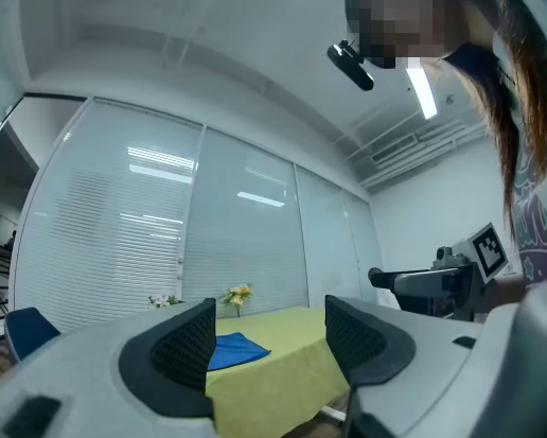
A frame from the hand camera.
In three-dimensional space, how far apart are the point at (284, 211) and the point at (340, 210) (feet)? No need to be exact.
In the real scene, the point at (284, 211) and the point at (340, 210) are separated by 4 ft, point to point.
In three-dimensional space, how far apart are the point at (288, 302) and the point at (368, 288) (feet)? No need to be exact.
In the real scene, the point at (288, 302) and the point at (368, 288) are separated by 5 ft, point to point.
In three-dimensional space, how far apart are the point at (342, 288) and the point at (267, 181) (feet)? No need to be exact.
In the real scene, the point at (342, 288) and the point at (267, 181) are separated by 5 ft, point to point.
